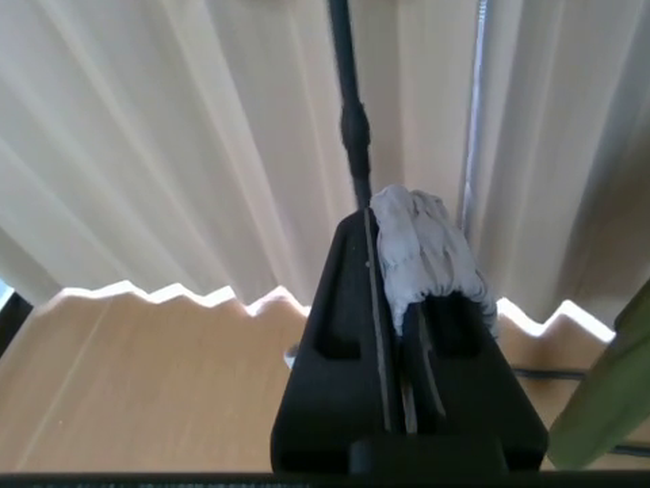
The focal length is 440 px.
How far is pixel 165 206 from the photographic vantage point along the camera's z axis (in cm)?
105.2

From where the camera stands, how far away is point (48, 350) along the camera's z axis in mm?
1434

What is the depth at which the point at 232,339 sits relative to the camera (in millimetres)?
1334

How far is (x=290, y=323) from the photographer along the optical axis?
133.3 cm

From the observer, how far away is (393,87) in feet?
2.367

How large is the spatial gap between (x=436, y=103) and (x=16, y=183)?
973 mm

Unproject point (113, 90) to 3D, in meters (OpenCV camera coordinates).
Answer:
(-0.381, -0.277, 0.805)

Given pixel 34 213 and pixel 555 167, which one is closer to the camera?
pixel 555 167

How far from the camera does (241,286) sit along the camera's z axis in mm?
1285

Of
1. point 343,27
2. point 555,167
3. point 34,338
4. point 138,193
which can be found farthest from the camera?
point 34,338

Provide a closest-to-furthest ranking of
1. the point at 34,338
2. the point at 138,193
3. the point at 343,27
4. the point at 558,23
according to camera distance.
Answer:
the point at 343,27, the point at 558,23, the point at 138,193, the point at 34,338

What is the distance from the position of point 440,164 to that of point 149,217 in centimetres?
71.0

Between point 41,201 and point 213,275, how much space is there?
1.497 feet

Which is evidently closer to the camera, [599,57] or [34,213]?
[599,57]

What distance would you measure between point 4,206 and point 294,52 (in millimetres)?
900

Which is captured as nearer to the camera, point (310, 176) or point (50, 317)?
point (310, 176)

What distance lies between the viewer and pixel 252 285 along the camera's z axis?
1298 millimetres

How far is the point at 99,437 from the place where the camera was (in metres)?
1.218

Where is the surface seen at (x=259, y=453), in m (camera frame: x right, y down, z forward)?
(-0.168, 0.531, 1.119)

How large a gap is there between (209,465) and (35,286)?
79.7cm

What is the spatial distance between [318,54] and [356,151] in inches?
10.59

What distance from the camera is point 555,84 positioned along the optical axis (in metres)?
0.647

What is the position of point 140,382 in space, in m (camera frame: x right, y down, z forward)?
(-0.541, 0.406, 1.306)
